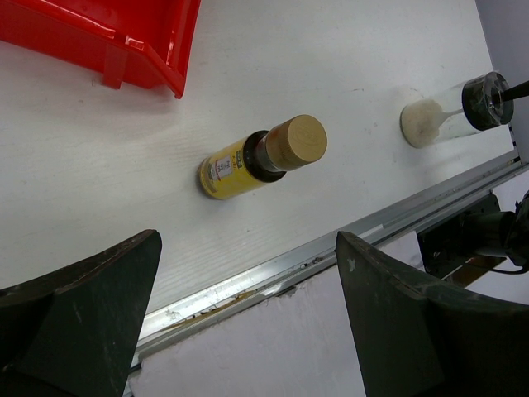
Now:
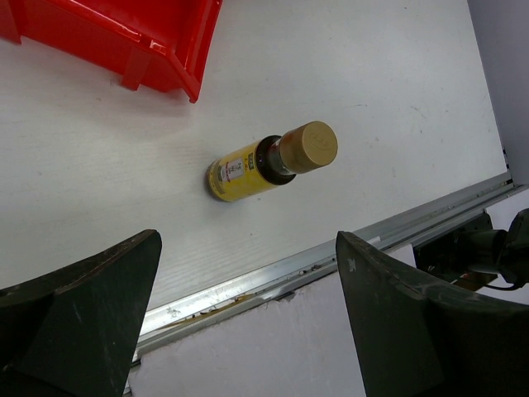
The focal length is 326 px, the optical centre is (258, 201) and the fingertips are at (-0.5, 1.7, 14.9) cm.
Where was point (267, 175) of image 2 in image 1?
[256, 173]
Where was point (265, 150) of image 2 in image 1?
[252, 147]
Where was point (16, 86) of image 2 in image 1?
out of view
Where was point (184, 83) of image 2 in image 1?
[167, 78]
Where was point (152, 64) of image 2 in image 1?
[130, 60]
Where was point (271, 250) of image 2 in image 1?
[270, 245]
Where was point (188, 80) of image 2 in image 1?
[171, 75]
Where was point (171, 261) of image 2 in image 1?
[166, 264]
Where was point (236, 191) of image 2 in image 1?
[228, 189]
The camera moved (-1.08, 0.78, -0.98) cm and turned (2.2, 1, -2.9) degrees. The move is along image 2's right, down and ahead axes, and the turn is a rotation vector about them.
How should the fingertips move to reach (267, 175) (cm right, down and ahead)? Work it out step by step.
Same point in image 1: (256, 173)
Lens distortion: small
With the camera's turn undone = (256, 173) rotated by (-2.2, -1, 2.9) degrees = (251, 185)
Shift in x = 251 − 267 = -16 px
Pixels from centre = 251 − 258 = -7 px
Depth = (focal length × move right − pixels from centre × move ahead) / shift = (326 × (-1.08) − (-7) × (-0.98)) / (-16) = (-352.08 − 6.86) / (-16) = -358.94 / (-16) = 22.4 cm
Right of the camera = (x − centre x) × depth / focal length = (267 − 258) × 22.4 / 326 = 0.6 cm
Down from the camera = (y − centre y) × depth / focal length = (175 − 201) × 22.4 / 326 = -1.8 cm
From the fingertips = (right, down, depth) − fingertips = (0.6, -1.8, 22.4) − (-0.5, 1.7, 14.9) = (1.1, -3.5, 7.5) cm
Between the fingers? no
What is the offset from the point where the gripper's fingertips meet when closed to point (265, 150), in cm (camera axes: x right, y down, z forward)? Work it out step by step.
Same point in image 1: (252, 147)
Lens distortion: small
With the camera's turn undone = (252, 147) rotated by (-2.2, -1, 2.9) degrees = (249, 159)
Shift in x = 249 − 265 = -16 px
Pixels from centre = 249 − 258 = -9 px
Depth = (focal length × move right − pixels from centre × move ahead) / shift = (326 × (-1.08) − (-9) × (-0.98)) / (-16) = (-352.08 − 8.82) / (-16) = -360.9 / (-16) = 22.6 cm
Right of the camera = (x − centre x) × depth / focal length = (265 − 258) × 22.6 / 326 = 0.5 cm
Down from the camera = (y − centre y) × depth / focal length = (150 − 201) × 22.6 / 326 = -3.5 cm
From the fingertips = (right, down, depth) − fingertips = (0.5, -3.5, 22.6) − (-0.5, 1.7, 14.9) = (1.0, -5.2, 7.7) cm
Between the fingers? no
